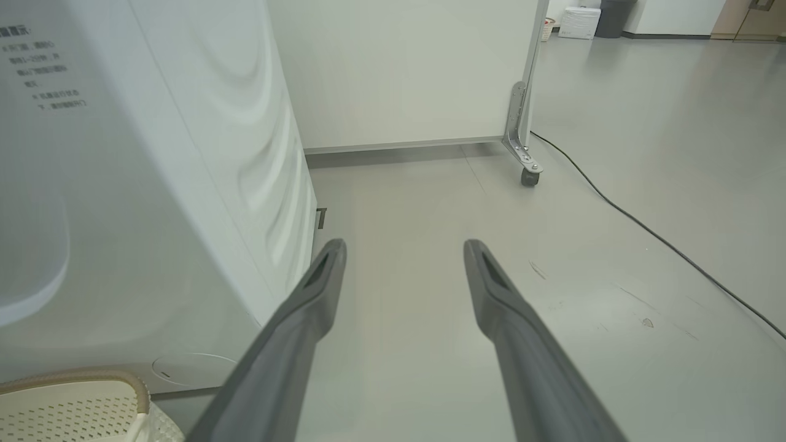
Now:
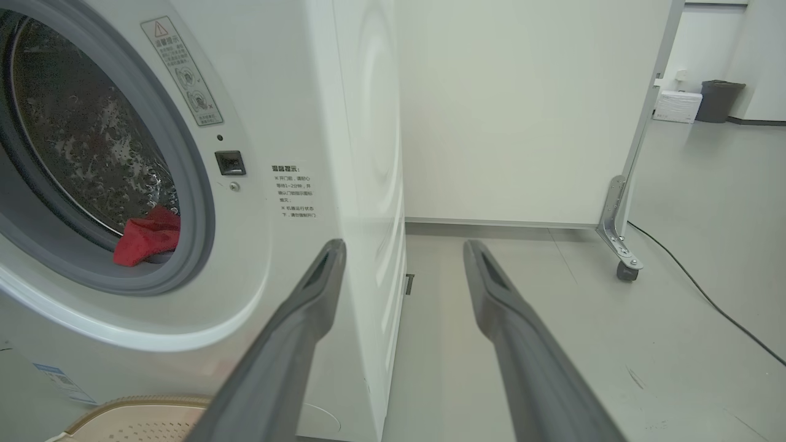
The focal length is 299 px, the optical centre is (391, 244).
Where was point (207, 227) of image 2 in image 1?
out of view
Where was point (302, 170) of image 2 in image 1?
[36, 32]
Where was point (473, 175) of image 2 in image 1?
[375, 92]
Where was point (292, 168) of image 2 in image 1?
[20, 29]
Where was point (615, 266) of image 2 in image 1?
[520, 174]
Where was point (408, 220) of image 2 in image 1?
[309, 151]
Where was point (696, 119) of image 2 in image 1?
[595, 35]
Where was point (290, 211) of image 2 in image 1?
[47, 101]
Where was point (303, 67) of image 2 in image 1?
out of view
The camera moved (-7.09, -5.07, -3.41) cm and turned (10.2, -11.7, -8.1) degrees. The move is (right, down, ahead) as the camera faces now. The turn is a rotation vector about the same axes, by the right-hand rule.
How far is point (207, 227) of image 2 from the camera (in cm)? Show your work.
In image 1: out of view, so can't triangulate
Estimated depth ≈ 29.6 cm
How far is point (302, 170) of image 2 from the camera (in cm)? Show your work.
In image 1: (36, 32)
Lens distortion: too large to triangulate
Estimated depth ≈ 23.6 cm
